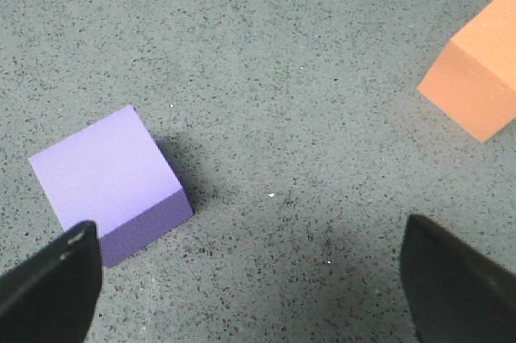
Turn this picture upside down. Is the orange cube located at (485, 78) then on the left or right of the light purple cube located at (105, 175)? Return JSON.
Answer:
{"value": "left"}
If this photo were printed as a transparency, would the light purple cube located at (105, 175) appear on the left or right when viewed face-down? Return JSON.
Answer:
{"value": "right"}
